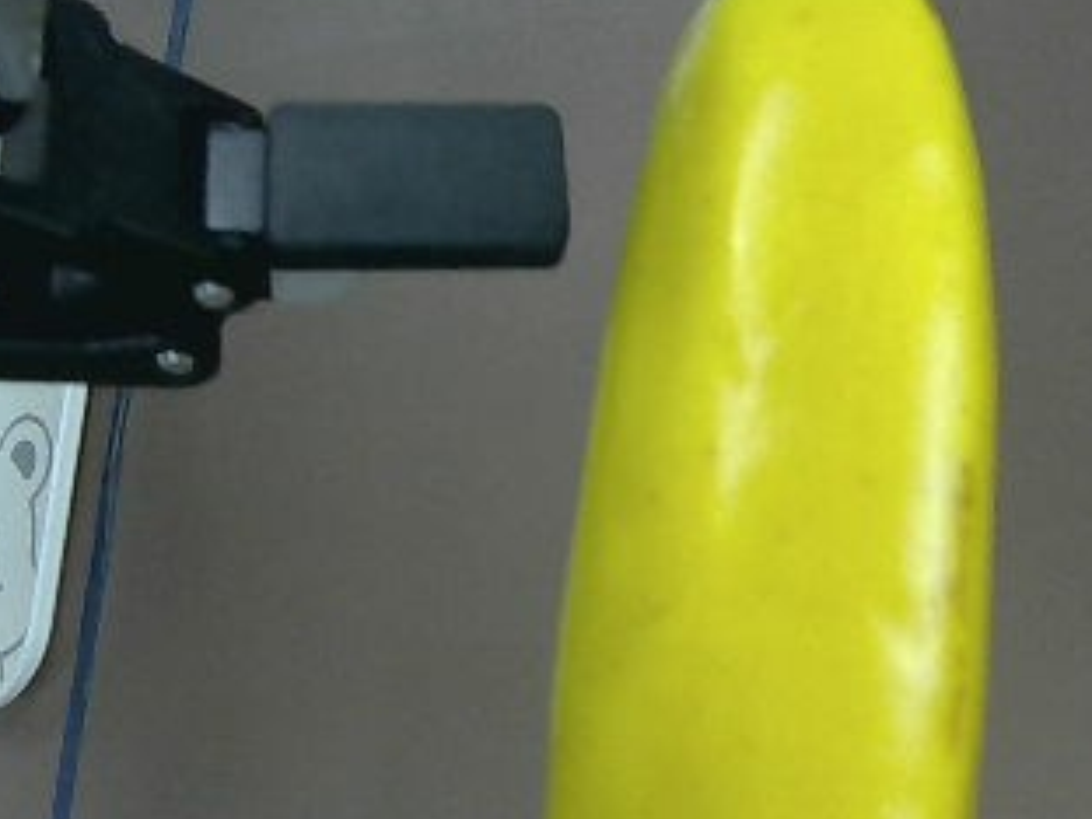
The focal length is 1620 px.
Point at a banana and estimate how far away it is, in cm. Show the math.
Pixel: (775, 593)
Opposite edges: (577, 521), (989, 553)
Span in pixels = √((989 − 577)² + (553 − 521)²) = 413 px
Real span ≈ 3.3 cm
Distance = focal length × real span / span in pixels = 1620 × 3.3 / 413 = 12.9 cm
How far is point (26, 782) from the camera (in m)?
0.58
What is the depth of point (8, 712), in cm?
59.3
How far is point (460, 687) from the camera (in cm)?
47.5
